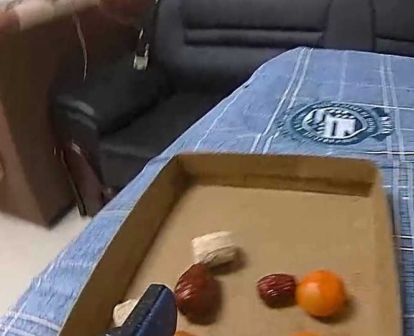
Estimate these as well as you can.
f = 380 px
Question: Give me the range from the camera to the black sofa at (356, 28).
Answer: Close to 126.3 cm.

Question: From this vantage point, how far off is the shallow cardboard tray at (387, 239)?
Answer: Roughly 25.3 cm.

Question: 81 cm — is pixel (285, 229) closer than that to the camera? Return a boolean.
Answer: True

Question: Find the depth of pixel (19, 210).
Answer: Its depth is about 166.0 cm.

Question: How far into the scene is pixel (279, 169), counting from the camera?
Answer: Depth: 36.7 cm.

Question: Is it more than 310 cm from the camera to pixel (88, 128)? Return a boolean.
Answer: False

